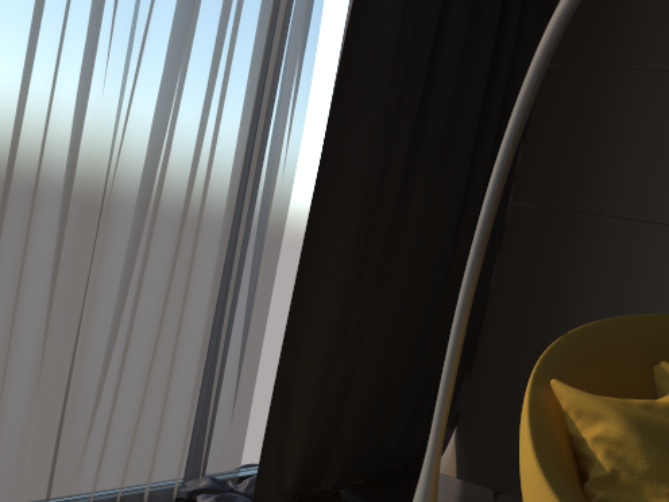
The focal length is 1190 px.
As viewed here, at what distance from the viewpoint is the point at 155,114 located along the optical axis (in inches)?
148

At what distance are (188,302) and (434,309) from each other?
1.34 metres

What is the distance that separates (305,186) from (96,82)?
1.47 meters

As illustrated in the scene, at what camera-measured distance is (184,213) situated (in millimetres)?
3968

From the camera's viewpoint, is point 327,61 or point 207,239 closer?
point 207,239

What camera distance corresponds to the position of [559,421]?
3.25 m

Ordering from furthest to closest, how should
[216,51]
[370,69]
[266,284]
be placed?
[266,284], [370,69], [216,51]

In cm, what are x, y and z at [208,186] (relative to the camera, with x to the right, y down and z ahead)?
(-42, -22, 411)

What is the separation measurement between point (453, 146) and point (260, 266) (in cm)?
107

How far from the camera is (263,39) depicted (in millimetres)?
4203

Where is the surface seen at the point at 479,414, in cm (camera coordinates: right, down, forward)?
(71, 81, 579)

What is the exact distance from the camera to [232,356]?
14.6 ft

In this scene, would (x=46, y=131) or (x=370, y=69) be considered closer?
(x=46, y=131)

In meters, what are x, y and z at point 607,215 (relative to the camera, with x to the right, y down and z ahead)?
(1.27, -0.17, 5.46)

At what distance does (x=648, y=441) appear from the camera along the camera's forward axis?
10.1 feet

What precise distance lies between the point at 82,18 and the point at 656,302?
293 centimetres

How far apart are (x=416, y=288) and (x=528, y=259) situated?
88cm

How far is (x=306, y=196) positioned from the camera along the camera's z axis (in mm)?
4896

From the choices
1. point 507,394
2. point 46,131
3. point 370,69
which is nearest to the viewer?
point 46,131

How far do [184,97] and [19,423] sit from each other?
3.88ft

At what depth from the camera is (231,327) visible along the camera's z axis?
4.43m

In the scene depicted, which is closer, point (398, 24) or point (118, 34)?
point (118, 34)

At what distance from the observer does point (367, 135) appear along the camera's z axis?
13.9ft
